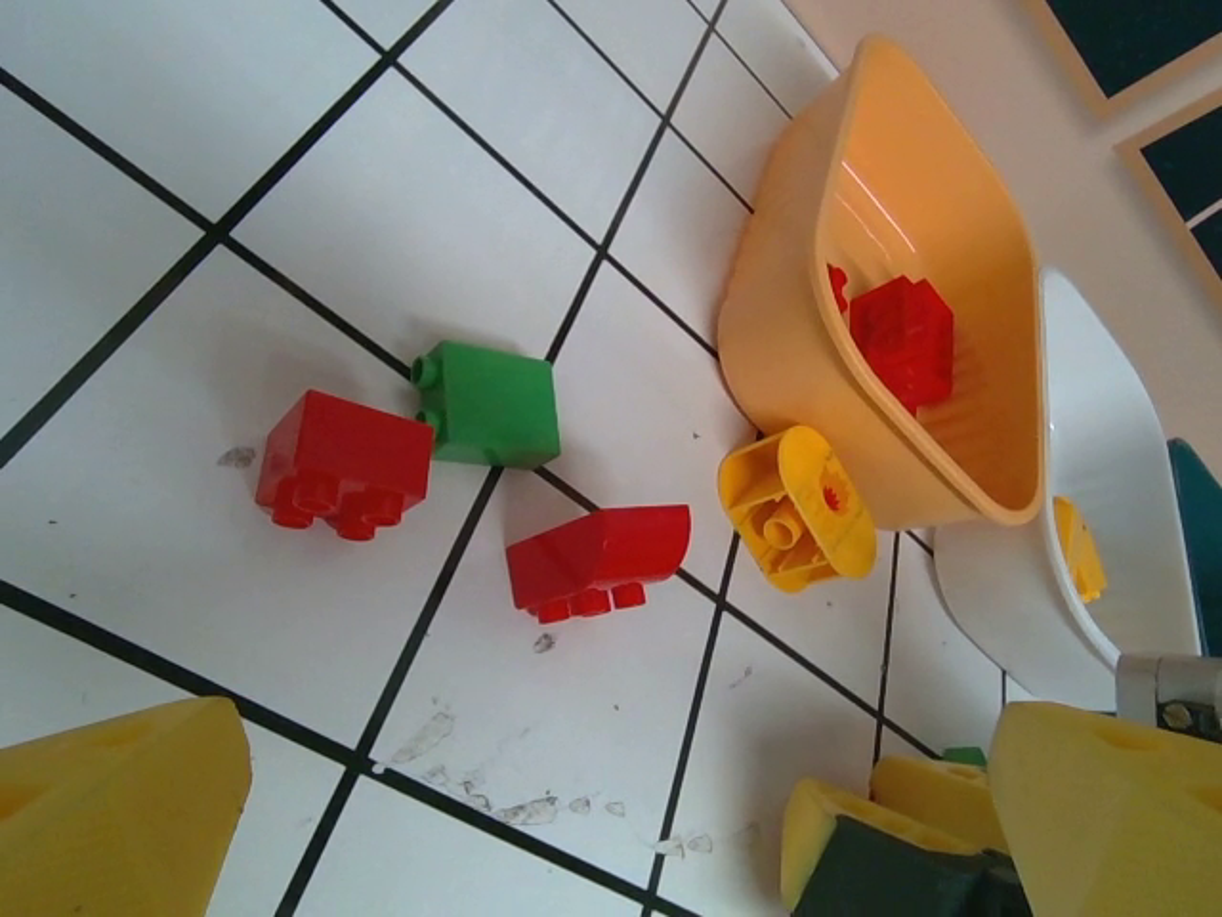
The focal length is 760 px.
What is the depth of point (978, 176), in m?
0.426
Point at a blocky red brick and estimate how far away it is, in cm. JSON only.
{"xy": [344, 459], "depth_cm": 17.0}
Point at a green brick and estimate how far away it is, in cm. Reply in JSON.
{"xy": [489, 402], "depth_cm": 21.9}
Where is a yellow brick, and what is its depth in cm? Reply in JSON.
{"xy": [797, 507], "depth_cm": 27.1}
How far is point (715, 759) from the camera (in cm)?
25.1
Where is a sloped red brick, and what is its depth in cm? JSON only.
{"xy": [596, 562], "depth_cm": 19.5}
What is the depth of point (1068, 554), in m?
0.391
